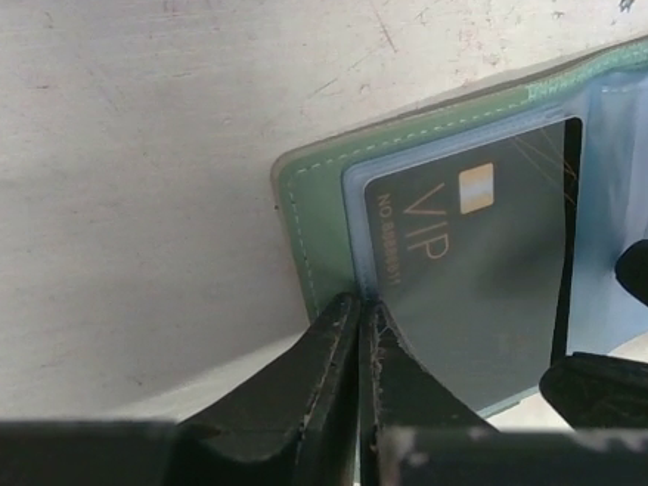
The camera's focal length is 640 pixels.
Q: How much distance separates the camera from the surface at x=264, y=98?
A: The depth is 119 mm.
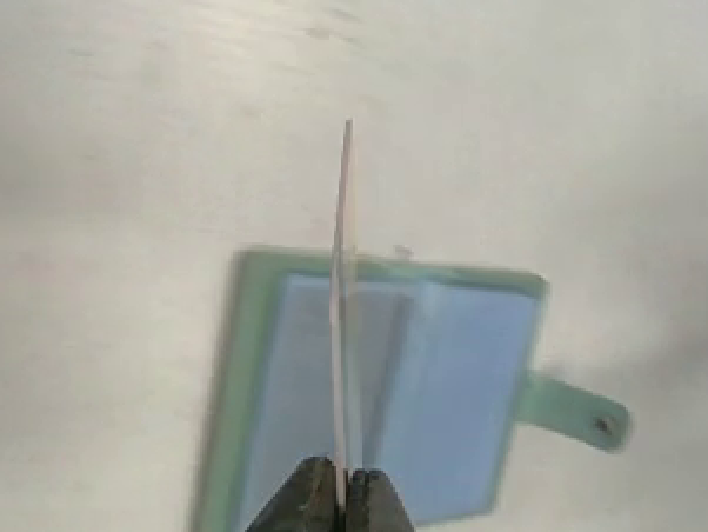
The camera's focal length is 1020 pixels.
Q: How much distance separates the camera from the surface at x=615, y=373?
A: The depth is 486 mm.
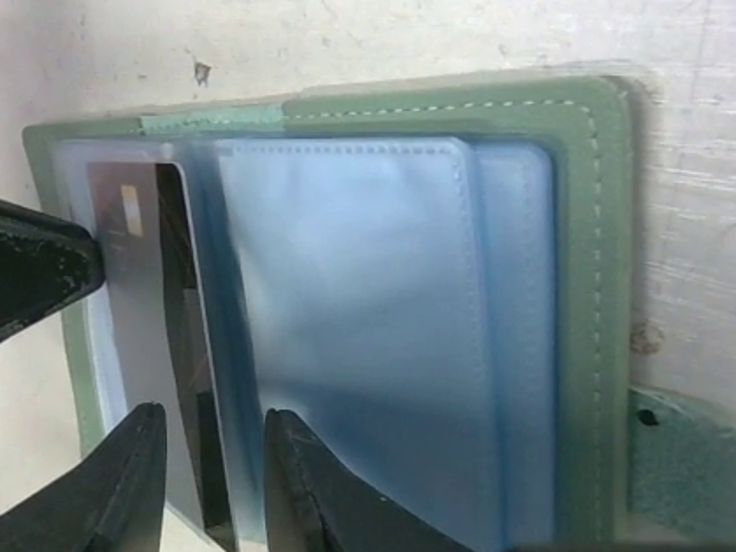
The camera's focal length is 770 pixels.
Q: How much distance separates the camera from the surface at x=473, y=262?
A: The depth is 117 mm.
